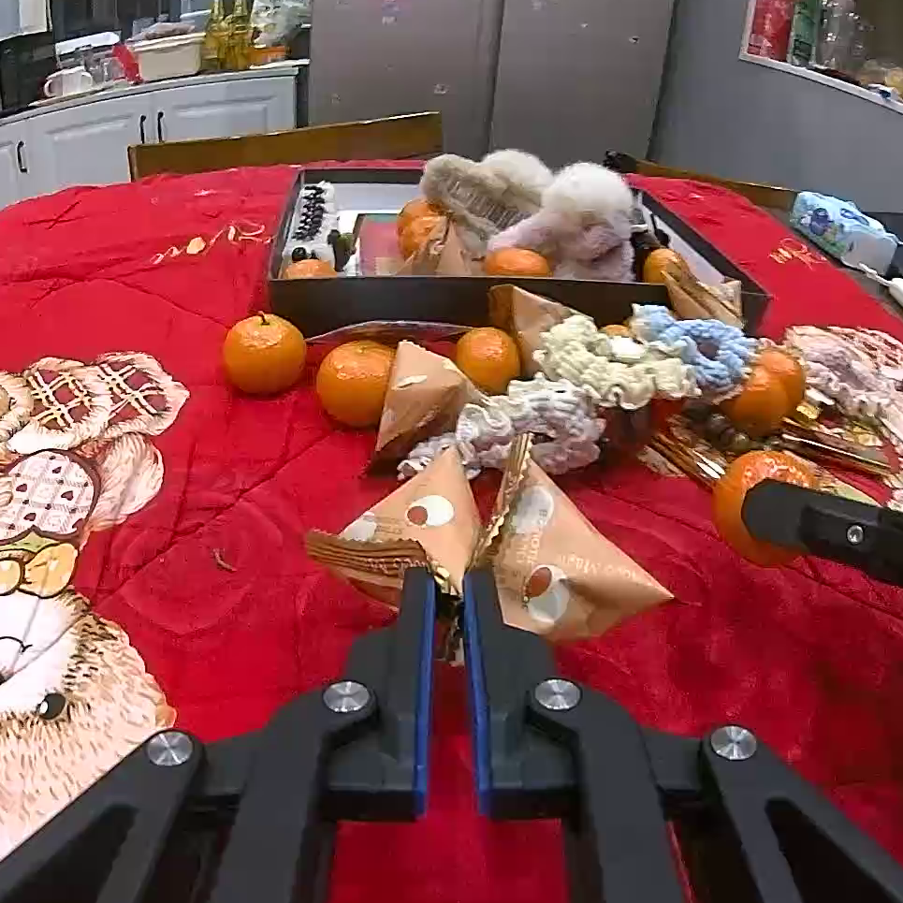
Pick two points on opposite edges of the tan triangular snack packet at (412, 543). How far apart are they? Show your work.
Physical size ≈ 3.8 cm
Edge pixels: (352, 580), (475, 506)
Size in pixels = sqrt((475 - 352)^2 + (580 - 506)^2) = 144 px
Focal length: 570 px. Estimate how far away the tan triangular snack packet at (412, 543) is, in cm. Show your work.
Distance = focal length * physical size / size in pixels = 570 * 3.8 / 144 = 15.0 cm
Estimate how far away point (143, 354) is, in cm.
28.4
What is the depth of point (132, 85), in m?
1.335
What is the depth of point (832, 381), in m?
0.291
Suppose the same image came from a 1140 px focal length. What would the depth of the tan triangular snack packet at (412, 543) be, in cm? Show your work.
Distance = focal length * physical size / size in pixels = 1140 * 3.8 / 144 = 30.1 cm
